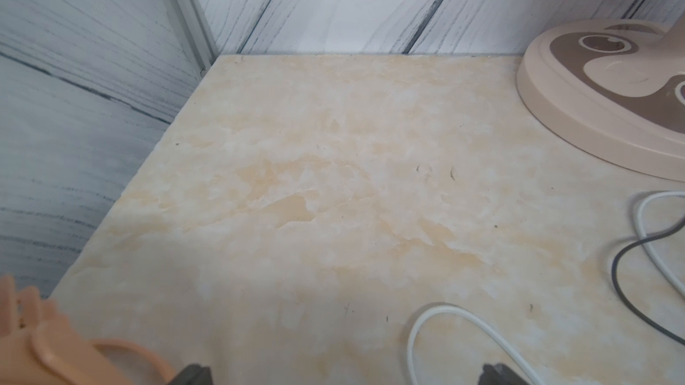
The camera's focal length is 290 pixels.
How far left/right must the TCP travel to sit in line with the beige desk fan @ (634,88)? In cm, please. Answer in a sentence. Taken left-right from the claw, the beige desk fan @ (634,88) is located 25.0 centimetres to the right.
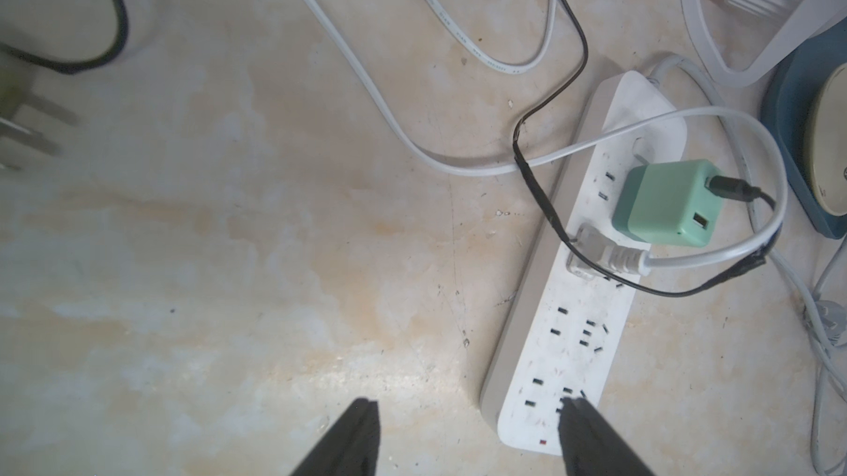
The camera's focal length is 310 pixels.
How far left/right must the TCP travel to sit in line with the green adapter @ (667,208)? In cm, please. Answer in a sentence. Taken left-right from the claw, the green adapter @ (667,208) is located 11.2 centimetres to the right.
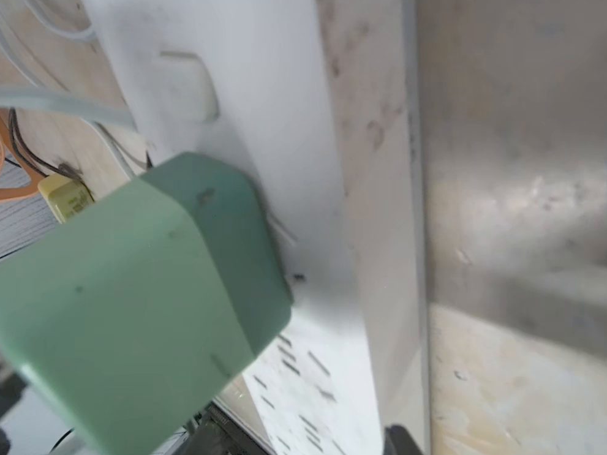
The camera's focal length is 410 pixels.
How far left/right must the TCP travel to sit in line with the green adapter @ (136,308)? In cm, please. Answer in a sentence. Taken left-right from the claw, the green adapter @ (136,308) is located 2.8 centimetres to the left.
